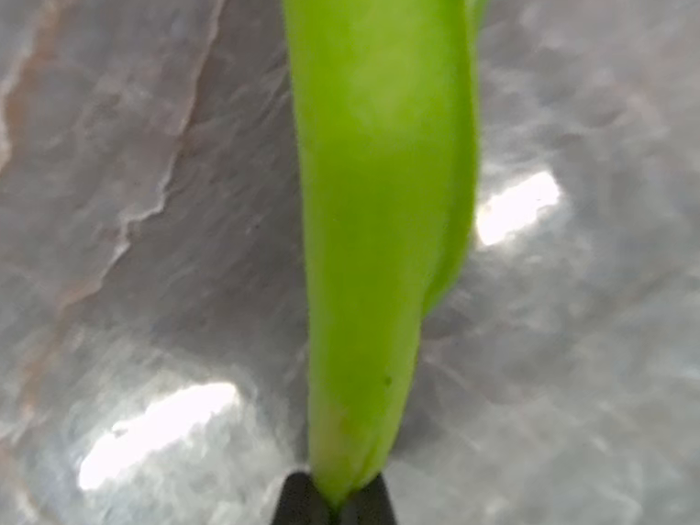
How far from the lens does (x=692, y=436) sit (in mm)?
111

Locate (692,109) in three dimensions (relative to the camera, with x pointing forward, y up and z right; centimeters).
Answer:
(8.7, 2.0, 4.8)

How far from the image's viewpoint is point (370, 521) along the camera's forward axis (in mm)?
88

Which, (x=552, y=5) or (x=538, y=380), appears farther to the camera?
(x=538, y=380)

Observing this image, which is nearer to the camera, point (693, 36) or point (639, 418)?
point (693, 36)

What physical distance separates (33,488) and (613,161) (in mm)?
105

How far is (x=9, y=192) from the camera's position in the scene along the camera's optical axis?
0.086 metres

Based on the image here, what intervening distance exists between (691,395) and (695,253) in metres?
0.024

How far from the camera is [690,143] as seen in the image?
0.291 feet

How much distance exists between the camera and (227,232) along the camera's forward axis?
9.0cm

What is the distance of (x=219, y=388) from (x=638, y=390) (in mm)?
68

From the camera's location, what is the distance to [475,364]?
103 mm

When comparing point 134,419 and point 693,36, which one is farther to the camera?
point 134,419

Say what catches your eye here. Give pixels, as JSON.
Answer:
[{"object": "long leaf", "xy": [363, 56]}]

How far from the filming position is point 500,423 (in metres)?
0.108

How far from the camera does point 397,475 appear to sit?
11.1 cm

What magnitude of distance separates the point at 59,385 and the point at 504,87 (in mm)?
80

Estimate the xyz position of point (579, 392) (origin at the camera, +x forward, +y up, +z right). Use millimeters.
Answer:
(106, -19, 37)
